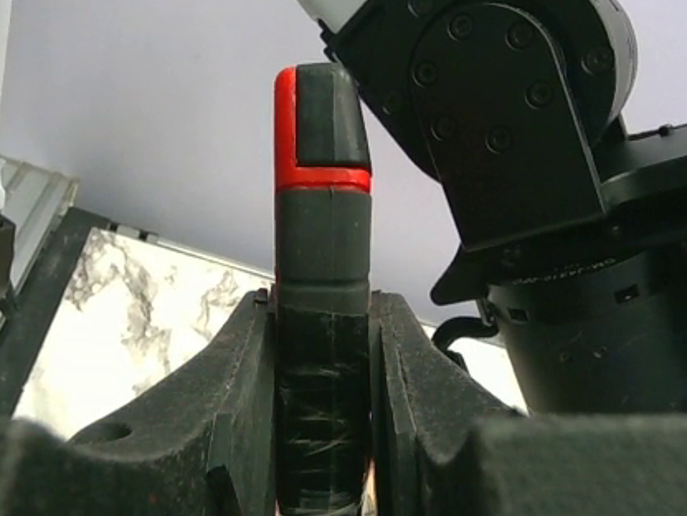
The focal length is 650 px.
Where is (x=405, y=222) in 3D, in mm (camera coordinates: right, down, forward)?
(69, -40, 713)

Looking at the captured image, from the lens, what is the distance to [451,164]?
0.15 m

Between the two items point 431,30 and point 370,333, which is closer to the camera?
point 370,333

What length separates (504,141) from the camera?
150 millimetres

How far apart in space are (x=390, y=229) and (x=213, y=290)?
210mm

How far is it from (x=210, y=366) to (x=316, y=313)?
24mm

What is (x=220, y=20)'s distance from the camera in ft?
1.88

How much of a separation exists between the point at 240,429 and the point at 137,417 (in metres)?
0.01

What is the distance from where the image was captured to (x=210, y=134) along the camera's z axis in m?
0.64

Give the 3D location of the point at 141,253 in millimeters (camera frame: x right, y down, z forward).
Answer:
(-190, -5, 613)

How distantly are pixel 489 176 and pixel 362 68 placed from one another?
0.138 ft

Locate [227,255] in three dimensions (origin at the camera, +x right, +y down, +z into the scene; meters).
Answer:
(-0.128, -0.004, 0.718)

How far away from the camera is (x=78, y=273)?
55.8 cm

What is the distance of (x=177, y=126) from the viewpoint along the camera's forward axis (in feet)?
2.06

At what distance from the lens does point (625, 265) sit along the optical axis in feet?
0.52

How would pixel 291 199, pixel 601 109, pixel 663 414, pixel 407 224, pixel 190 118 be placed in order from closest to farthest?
pixel 291 199, pixel 601 109, pixel 663 414, pixel 190 118, pixel 407 224

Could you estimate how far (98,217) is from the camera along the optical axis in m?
0.65

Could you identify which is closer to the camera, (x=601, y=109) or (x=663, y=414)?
(x=601, y=109)

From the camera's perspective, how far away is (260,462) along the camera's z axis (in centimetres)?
9.0

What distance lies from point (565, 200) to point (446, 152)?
3.0cm

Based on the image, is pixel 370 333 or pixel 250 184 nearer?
pixel 370 333

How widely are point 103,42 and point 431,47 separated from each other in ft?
1.67

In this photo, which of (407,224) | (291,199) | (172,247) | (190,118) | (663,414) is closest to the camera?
(291,199)
